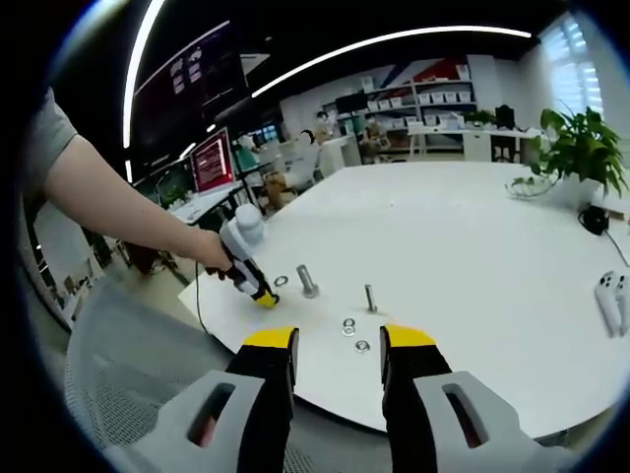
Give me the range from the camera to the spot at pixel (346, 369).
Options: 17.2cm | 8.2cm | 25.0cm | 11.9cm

25.0cm

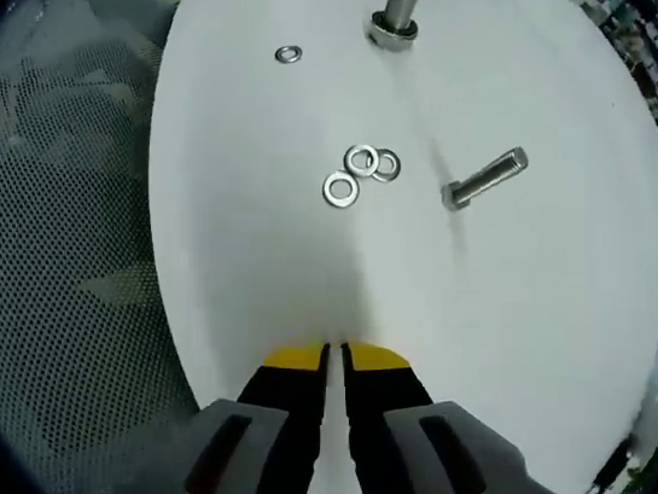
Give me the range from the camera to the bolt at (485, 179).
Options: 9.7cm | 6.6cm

9.7cm

